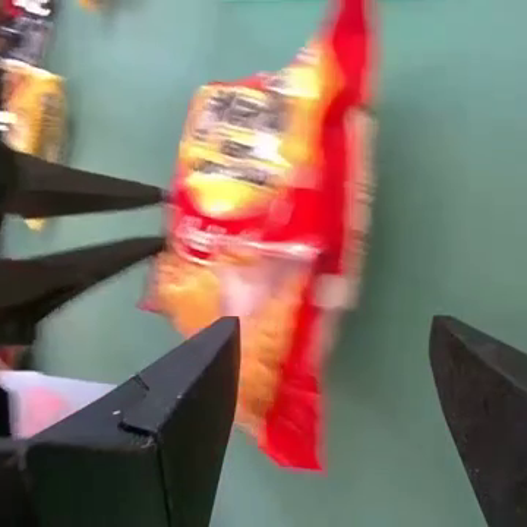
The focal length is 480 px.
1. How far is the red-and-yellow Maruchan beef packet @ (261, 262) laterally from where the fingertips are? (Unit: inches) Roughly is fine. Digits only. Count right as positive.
-1
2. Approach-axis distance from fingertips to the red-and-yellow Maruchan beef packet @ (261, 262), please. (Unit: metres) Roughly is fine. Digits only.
0.04
